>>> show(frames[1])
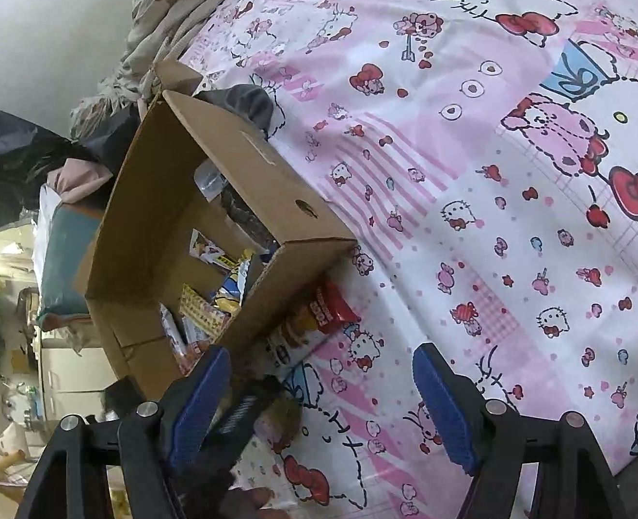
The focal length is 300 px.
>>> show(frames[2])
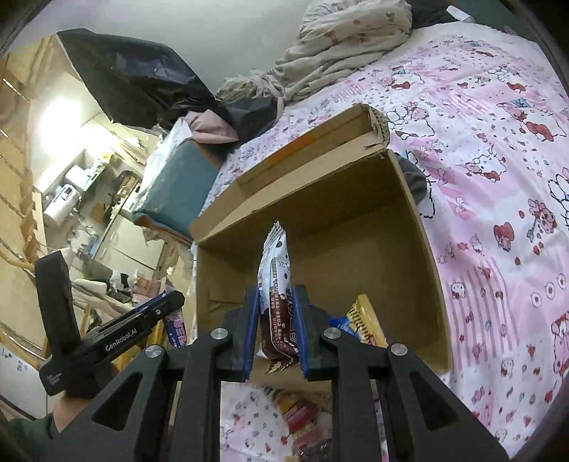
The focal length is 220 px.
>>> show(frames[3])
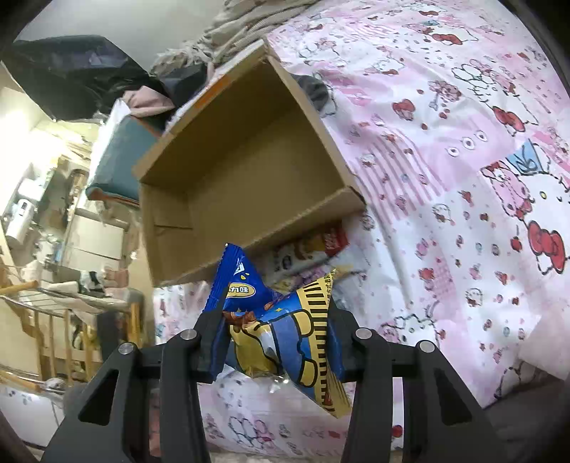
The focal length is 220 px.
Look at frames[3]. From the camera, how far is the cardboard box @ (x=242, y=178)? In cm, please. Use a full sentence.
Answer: Relative to the camera, the cardboard box @ (x=242, y=178) sits at a depth of 31.2 cm.
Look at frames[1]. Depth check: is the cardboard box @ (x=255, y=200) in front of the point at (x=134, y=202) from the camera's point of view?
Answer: Yes.
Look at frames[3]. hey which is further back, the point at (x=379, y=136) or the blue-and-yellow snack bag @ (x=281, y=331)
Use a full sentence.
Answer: When the point at (x=379, y=136) and the blue-and-yellow snack bag @ (x=281, y=331) are compared by camera distance, the farther is the point at (x=379, y=136).
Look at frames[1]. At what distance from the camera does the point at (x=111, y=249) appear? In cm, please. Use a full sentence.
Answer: The point at (x=111, y=249) appears at a camera distance of 27.7 cm.
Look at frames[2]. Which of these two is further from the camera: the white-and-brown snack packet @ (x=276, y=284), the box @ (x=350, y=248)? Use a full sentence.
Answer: Of the white-and-brown snack packet @ (x=276, y=284) and the box @ (x=350, y=248), the more distant from the viewpoint is the box.
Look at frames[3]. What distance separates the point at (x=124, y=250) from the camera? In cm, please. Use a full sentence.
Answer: The depth of the point at (x=124, y=250) is 224.8 cm.
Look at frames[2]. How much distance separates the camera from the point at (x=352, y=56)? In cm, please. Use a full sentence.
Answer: From where the picture was taken, the point at (x=352, y=56) is about 57.8 cm away.
